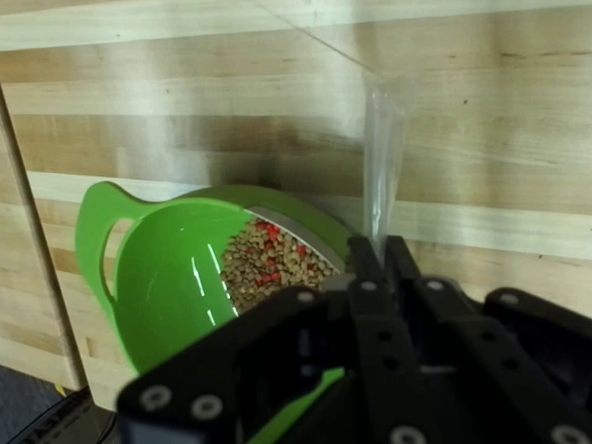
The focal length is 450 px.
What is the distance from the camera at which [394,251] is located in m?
0.155

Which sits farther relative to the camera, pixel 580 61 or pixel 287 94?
pixel 287 94

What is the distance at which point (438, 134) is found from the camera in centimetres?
26.2

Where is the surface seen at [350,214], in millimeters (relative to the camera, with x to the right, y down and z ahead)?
(37, -5, 304)

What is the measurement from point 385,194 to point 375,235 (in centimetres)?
1.6

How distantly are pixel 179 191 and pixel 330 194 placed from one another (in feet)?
0.416

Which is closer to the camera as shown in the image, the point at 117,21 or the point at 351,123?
the point at 351,123

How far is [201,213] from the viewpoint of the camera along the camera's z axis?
0.301 m

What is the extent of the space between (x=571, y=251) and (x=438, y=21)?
0.148 m

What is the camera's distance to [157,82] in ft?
1.073

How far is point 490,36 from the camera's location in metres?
0.233

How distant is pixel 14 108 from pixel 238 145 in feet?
0.739

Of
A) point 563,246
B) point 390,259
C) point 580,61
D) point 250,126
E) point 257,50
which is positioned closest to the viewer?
point 390,259

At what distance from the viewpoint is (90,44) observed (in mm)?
338

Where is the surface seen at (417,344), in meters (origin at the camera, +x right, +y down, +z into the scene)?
(0.034, 0.034, 0.127)

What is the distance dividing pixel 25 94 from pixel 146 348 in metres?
0.243

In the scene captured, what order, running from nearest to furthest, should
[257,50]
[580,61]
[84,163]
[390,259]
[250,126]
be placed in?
[390,259] < [580,61] < [257,50] < [250,126] < [84,163]

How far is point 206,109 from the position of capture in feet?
1.044

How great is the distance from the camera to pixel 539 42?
8.89 inches

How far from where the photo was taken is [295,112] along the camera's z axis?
29.2cm

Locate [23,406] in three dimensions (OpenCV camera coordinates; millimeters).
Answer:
(-1499, 1016, 2490)

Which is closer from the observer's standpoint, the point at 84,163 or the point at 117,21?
the point at 117,21

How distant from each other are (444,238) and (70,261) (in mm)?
353
